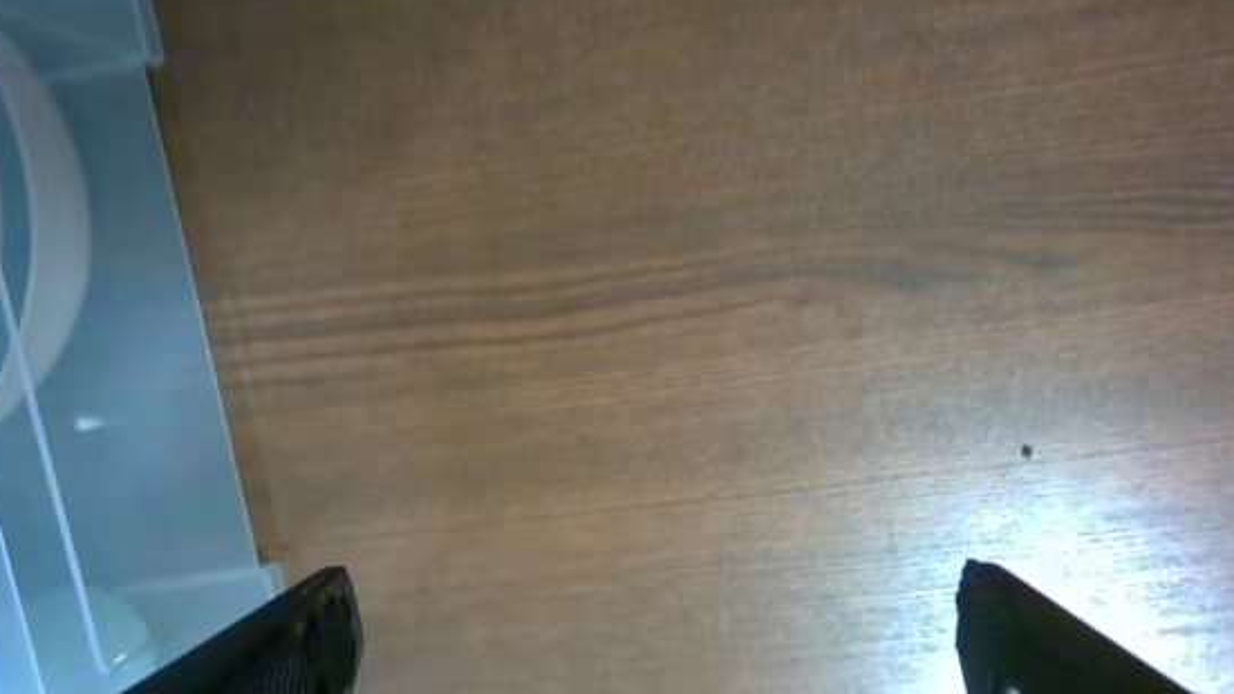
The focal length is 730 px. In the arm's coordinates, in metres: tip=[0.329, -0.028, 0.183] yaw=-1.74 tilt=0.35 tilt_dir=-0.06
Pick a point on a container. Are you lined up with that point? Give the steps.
Container: at (97, 569)
Spot straight below the gripper: (662, 391)
Error right in the picture ≈ -0.237 m
Error up in the picture ≈ -0.079 m
Picture right, in the arm's axes = (cos(yaw), sin(yaw)) = (cos(-1.74), sin(-1.74)) = (-0.168, -0.986)
Picture up, in the arm's axes = (-sin(yaw), cos(yaw)) = (0.986, -0.168)
Move = error right × picture right + error up × picture up = -0.237 × (-0.168, -0.986) + (-0.079) × (0.986, -0.168) = (-0.038, 0.247) m
Target = tip + move = (0.329, -0.028) + (-0.038, 0.247) = (0.291, 0.219) m
Distance to move = √((-0.038)² + 0.247²) = 0.250 m
Lined up (within 0.02 m)? 0.250 ≥ 0.02, so no
